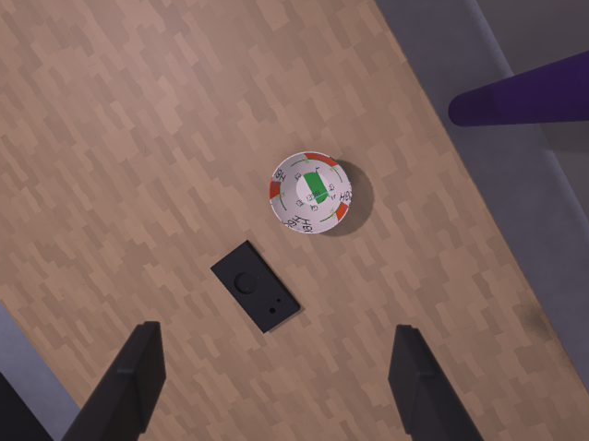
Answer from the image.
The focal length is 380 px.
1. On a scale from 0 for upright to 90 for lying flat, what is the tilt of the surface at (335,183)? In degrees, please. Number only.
37
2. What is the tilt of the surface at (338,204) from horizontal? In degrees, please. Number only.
55
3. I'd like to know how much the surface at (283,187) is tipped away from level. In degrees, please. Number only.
54
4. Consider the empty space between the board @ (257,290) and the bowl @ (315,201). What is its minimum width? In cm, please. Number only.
6.5
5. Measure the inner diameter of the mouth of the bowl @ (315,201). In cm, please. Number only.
8.5
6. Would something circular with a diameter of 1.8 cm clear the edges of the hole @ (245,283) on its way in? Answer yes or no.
Yes
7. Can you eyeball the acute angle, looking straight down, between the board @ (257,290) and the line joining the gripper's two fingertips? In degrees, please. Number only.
50
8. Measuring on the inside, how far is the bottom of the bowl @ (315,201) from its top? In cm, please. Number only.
3.5
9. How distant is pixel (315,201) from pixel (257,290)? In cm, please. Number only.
13.0
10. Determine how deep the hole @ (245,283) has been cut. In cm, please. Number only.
0.7
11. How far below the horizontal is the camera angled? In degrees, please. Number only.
75
